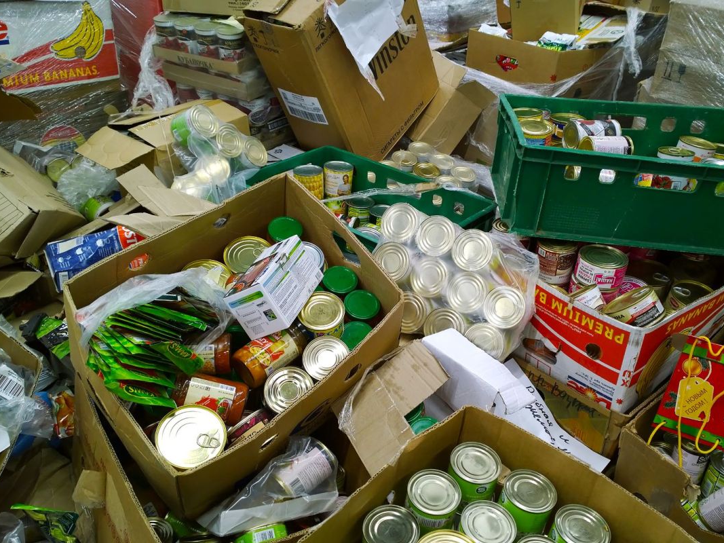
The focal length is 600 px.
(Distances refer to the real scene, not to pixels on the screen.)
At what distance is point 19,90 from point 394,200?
1.68 m

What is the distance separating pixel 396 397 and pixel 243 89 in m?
1.59

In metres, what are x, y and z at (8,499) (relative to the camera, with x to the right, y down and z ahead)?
(-0.91, 0.59, 1.63)

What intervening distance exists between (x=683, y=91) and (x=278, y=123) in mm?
1685

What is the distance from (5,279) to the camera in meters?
1.96

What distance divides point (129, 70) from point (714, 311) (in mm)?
2847

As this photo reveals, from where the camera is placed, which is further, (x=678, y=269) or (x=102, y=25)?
(x=102, y=25)

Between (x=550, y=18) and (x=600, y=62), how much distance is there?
1.17ft

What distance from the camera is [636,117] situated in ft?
6.47

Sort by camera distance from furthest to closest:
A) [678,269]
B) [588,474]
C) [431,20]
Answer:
[431,20] > [678,269] > [588,474]

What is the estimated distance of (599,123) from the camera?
1.85 meters

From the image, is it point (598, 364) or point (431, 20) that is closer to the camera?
point (598, 364)

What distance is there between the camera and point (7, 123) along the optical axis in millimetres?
2610

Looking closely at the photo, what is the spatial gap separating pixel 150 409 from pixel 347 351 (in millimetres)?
481

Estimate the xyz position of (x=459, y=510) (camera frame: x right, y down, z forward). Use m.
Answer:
(0.19, 0.47, 1.19)

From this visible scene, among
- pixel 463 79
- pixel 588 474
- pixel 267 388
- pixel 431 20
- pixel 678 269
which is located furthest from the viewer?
pixel 431 20

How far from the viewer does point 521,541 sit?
109cm

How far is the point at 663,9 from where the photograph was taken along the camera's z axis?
10.5 ft

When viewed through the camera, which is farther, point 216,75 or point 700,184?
point 216,75

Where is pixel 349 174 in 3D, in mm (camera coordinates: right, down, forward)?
(-47, -371, 2310)

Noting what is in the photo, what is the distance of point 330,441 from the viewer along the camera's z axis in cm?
158

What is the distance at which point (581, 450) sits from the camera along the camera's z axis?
67.1 inches

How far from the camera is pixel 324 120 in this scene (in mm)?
2434
